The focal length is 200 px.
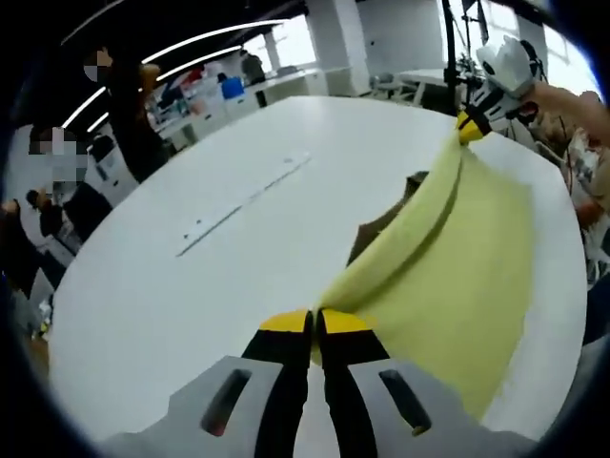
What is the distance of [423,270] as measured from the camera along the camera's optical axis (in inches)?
6.37

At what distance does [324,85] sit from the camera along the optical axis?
8.188 feet

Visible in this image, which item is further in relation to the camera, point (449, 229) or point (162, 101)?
point (162, 101)

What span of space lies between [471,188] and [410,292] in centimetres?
19.2

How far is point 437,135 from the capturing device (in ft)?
1.208

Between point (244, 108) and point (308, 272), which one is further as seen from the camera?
point (244, 108)

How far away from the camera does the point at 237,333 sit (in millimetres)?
171

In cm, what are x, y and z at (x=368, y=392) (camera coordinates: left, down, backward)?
(-1.7, 5.1, -4.4)

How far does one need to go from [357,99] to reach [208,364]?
0.853 meters

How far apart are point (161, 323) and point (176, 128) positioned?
7.207ft

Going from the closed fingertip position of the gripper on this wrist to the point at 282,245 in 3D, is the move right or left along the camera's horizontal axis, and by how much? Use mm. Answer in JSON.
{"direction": "left", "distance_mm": 34}

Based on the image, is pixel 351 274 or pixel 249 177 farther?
pixel 249 177

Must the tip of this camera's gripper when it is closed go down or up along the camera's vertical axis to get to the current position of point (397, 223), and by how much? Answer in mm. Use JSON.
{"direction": "up", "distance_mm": 52}

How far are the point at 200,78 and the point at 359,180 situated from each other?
5879mm

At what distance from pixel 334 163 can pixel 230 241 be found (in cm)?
21.5

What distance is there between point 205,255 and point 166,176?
1.595 feet

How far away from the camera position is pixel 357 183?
291 millimetres

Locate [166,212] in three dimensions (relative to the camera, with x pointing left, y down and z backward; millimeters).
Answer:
(330, -30, -365)

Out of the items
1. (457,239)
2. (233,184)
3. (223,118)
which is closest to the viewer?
(457,239)

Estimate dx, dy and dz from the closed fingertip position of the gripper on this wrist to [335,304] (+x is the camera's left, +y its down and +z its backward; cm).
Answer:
(-1.7, 0.3, -0.5)

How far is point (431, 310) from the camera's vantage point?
13.9cm

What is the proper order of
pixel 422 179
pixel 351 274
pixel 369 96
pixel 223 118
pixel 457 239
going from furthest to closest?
pixel 369 96 > pixel 223 118 > pixel 422 179 > pixel 457 239 > pixel 351 274

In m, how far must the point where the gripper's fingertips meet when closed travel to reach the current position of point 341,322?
0.036

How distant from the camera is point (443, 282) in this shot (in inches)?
5.95

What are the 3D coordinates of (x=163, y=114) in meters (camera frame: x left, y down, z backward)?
(3.733, -2.752, -3.411)

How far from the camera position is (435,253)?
17.0 centimetres

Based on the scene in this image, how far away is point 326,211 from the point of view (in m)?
0.263
